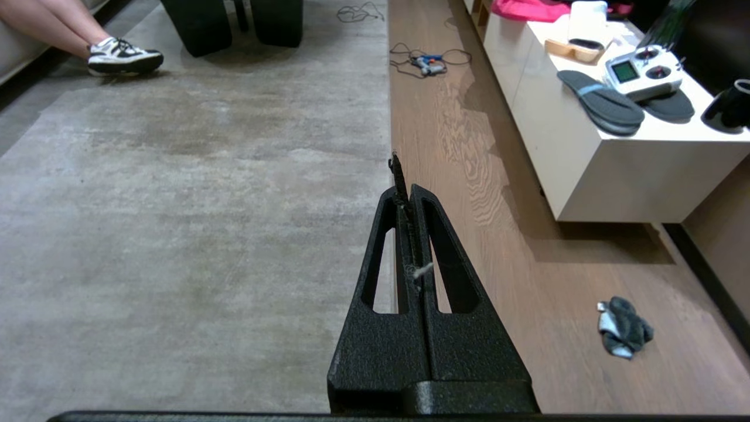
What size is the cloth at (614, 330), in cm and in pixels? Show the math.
True size: about 11.3 cm
Edge pixels: (601, 342), (636, 312)
Size in the image = sqrt((636 - 601)^2 + (342 - 312)^2) = 46 px
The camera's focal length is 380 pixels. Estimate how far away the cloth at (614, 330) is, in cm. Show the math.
Depth = focal length * true size / size in the image = 380 * 11.3 / 46 = 93.3 cm
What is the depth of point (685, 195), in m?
1.016
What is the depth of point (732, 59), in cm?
102.7
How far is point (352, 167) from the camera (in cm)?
138.4
